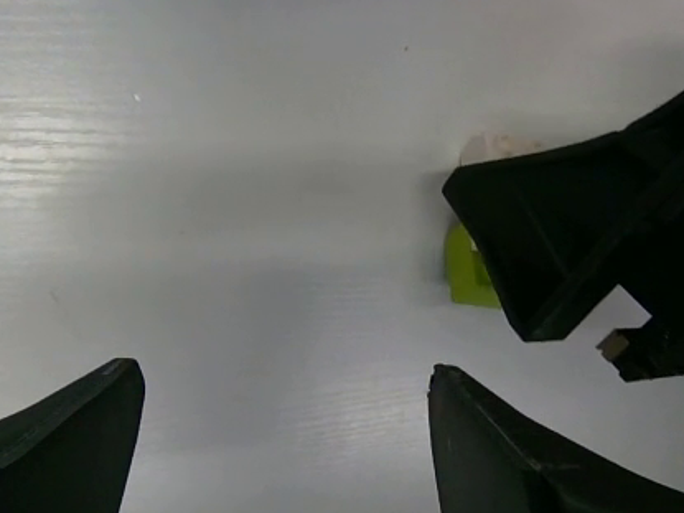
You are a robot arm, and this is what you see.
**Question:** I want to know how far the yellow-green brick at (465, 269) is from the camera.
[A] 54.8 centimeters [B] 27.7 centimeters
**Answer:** B

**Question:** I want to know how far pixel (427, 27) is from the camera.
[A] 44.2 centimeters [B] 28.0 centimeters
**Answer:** B

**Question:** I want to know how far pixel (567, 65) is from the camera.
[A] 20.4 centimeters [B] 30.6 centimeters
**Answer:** B

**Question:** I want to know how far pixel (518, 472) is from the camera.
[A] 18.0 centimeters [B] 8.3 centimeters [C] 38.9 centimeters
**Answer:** B

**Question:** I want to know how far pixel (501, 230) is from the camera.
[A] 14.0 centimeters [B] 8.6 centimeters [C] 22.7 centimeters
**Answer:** C

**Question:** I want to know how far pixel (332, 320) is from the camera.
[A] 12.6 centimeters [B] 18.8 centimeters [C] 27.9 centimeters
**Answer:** C

